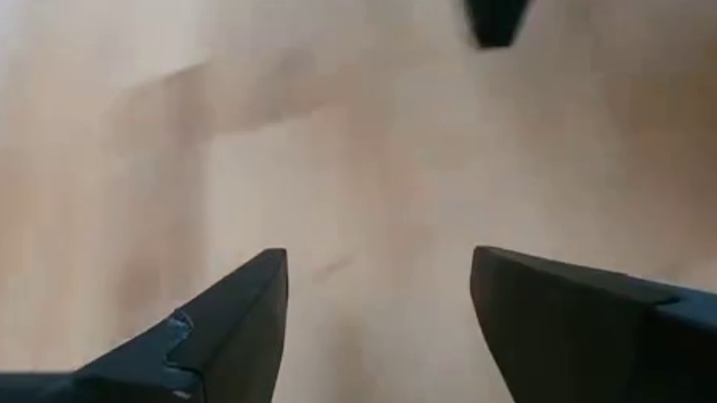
<question>Estimate, in the real 3D scene, the distance from the point at (537, 89) to the point at (13, 147). Report lengths in mm.</question>
<answer>~181 millimetres</answer>
<question>What depth does the camera see the point at (21, 275) at in mm?</question>
<answer>~159 millimetres</answer>
<question>How much distance lies between the point at (290, 57) and the point at (644, 331), point to point in mm?</question>
<answer>~140 millimetres</answer>
<question>depth of the point at (391, 18)
Report lengths in mm.</question>
<answer>~171 millimetres</answer>
